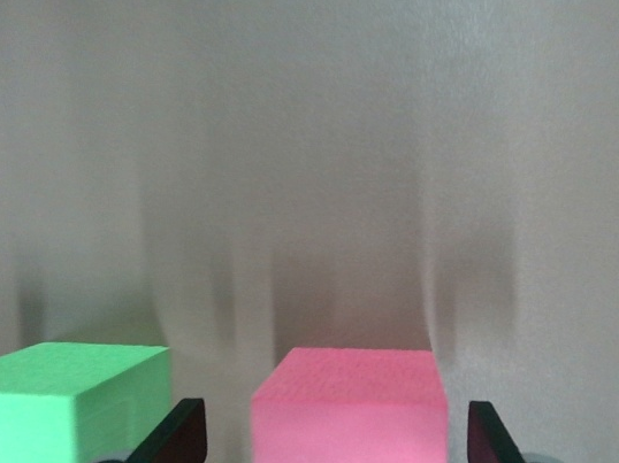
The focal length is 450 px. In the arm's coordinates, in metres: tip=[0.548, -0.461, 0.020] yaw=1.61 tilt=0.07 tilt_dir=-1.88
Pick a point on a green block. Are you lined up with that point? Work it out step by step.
Green block: at (77, 408)
Where the gripper would land: (336, 425)
Gap right in the image ≈ -0.080 m
Gap up in the image ≈ 0.016 m
Image right, in the arm's axes = (cos(yaw), sin(yaw)) = (cos(1.61), sin(1.61)) = (-0.039, 0.999)
Image up, in the arm's axes = (-sin(yaw), cos(yaw)) = (-0.999, -0.039)
Move = gap right · image right + gap up · image up = -0.080 · (-0.039, 0.999) + 0.016 · (-0.999, -0.039) = (-0.013, -0.081) m
Goal = tip + move = (0.548, -0.461) + (-0.013, -0.081) = (0.535, -0.542) m
Length of the move = √((-0.013)² + (-0.081)²) = 0.082 m
Lined up (within 0.02 m)? 0.082 ≥ 0.02, so no
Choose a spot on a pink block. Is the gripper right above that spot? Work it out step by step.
Pink block: at (346, 438)
Where the gripper would land: (336, 425)
Gap right in the image ≈ 0.009 m
Gap up in the image ≈ 0.014 m (measured in the arm's xy plane; from this camera angle, the point appears below the landing spot)
Image right, in the arm's axes = (cos(yaw), sin(yaw)) = (cos(1.61), sin(1.61)) = (-0.039, 0.999)
Image up, in the arm's axes = (-sin(yaw), cos(yaw)) = (-0.999, -0.039)
Move = gap right · image right + gap up · image up = 0.009 · (-0.039, 0.999) + 0.014 · (-0.999, -0.039) = (-0.014, 0.008) m
Goal = tip + move = (0.548, -0.461) + (-0.014, 0.008) = (0.534, -0.453) m
Length of the move = √((-0.014)² + 0.008²) = 0.016 m
Lined up (within 0.02 m)? 0.016 < 0.02, so yes
